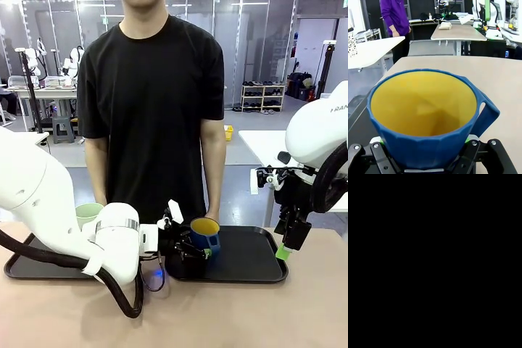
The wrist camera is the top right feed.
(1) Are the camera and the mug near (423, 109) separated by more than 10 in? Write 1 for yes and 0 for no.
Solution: 0
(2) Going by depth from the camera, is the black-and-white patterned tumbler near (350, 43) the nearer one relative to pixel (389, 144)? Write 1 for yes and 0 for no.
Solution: 0
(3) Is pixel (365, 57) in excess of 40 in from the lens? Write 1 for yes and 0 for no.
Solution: 0
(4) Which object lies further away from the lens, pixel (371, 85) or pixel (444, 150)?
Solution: pixel (371, 85)
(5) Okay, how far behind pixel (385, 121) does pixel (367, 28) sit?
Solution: 160.2 in
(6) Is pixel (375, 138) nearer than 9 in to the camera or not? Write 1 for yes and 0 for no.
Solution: 1
